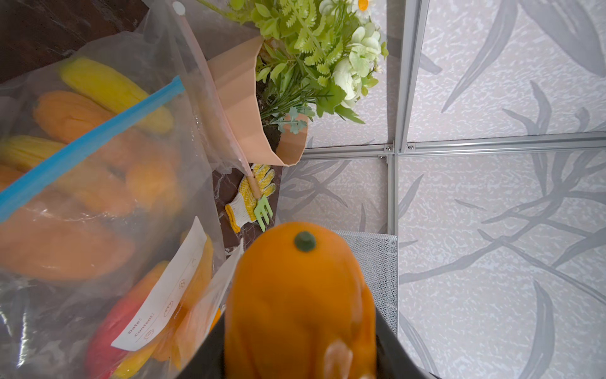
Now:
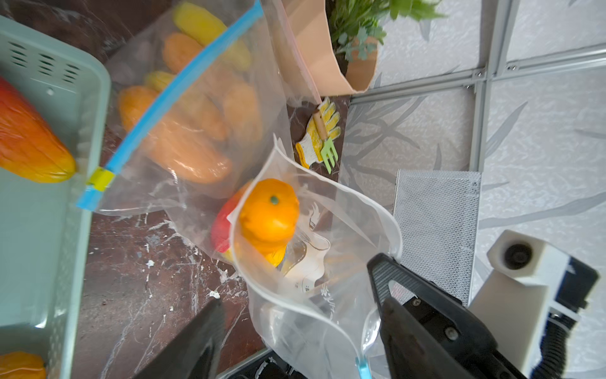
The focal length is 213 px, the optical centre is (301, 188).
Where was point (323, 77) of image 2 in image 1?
[253, 151]
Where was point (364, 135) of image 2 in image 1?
[298, 190]
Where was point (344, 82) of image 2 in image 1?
[275, 157]
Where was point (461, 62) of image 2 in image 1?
[375, 137]
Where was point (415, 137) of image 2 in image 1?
[343, 195]
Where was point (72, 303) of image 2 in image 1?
out of view
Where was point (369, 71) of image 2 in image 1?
[300, 143]
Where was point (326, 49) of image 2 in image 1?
[256, 128]
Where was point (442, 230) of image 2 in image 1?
[369, 287]
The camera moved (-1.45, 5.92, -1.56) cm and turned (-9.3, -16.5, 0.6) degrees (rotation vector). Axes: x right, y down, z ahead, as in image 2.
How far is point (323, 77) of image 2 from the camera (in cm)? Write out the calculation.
Match in image 1: (253, 151)
Lens distortion: small, but non-square pixels can throw off triangulation
Depth ≈ 34.3 cm
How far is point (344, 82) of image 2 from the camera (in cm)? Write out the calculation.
Match in image 1: (275, 157)
Lens distortion: small, but non-square pixels can throw off triangulation
Depth ≈ 33.6 cm
